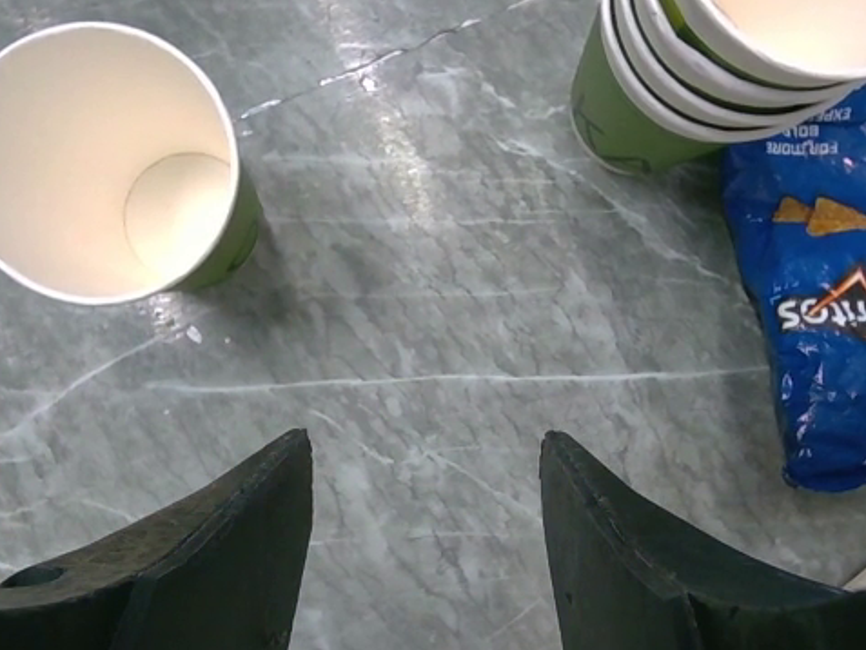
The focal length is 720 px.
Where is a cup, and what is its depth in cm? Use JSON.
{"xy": [100, 186], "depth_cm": 29.9}
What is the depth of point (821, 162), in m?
0.326
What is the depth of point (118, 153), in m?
0.296
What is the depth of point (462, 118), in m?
0.338
